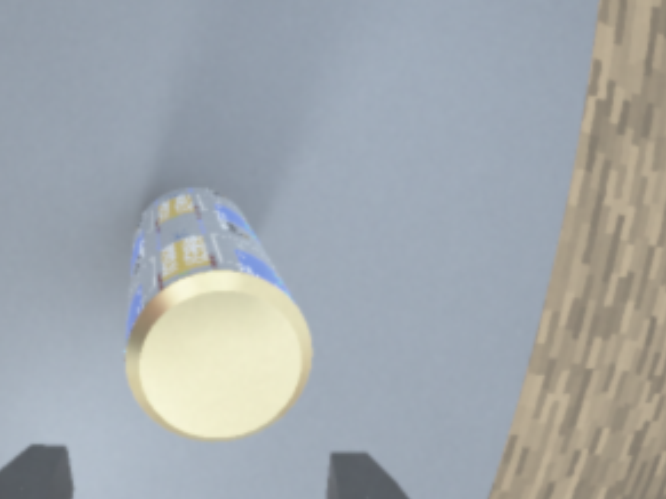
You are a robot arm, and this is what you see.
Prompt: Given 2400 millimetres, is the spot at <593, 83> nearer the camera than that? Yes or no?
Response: yes

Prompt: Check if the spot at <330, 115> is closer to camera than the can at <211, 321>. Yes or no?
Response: no

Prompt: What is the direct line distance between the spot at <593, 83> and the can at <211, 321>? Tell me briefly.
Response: Around 1275 millimetres.

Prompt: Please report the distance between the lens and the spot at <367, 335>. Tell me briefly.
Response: 346 millimetres, roughly.

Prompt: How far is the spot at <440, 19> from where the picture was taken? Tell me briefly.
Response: 312 millimetres.

